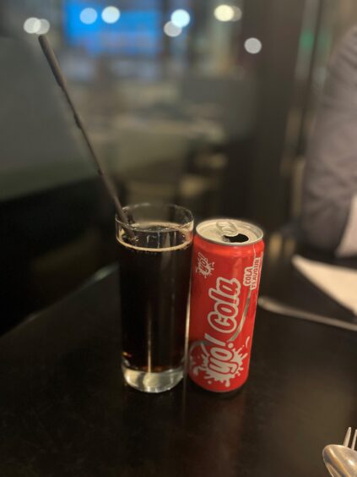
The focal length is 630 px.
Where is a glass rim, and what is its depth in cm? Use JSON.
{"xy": [158, 205], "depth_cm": 57.0}
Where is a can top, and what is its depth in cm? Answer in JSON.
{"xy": [229, 232], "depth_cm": 52.2}
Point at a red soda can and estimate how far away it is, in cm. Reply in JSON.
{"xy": [224, 302], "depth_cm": 50.5}
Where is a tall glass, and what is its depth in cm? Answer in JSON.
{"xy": [154, 293], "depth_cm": 52.3}
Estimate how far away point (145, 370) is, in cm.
54.0
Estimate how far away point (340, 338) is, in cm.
61.5
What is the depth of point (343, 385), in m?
0.554
